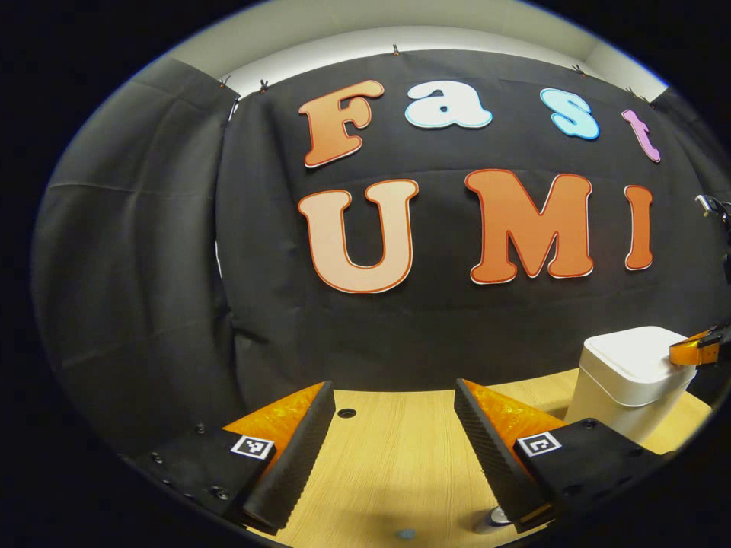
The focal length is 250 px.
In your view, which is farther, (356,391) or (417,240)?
(356,391)

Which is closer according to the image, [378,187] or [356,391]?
[378,187]

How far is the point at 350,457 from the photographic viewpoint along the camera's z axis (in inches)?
15.07

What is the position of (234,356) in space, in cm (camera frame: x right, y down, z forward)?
(-39.0, 26.8, 60.3)

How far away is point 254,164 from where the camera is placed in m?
0.616

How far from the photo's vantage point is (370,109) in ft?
1.802

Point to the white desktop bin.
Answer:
(627, 380)

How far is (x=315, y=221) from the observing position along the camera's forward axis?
23.72 inches

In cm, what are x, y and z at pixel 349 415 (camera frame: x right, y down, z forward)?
(-5.5, 43.1, 55.8)

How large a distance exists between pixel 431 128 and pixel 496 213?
12.18 inches

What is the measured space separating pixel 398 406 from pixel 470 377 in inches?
8.91

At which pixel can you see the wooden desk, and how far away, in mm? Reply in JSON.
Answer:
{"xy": [391, 456], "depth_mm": 379}

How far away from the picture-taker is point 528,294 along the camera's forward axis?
51.6cm

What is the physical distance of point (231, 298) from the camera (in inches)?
24.80

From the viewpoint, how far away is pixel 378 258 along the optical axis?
583 millimetres

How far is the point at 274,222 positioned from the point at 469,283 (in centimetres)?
53.8

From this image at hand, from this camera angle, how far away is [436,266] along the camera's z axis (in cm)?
56.0

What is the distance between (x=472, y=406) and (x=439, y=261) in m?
0.484
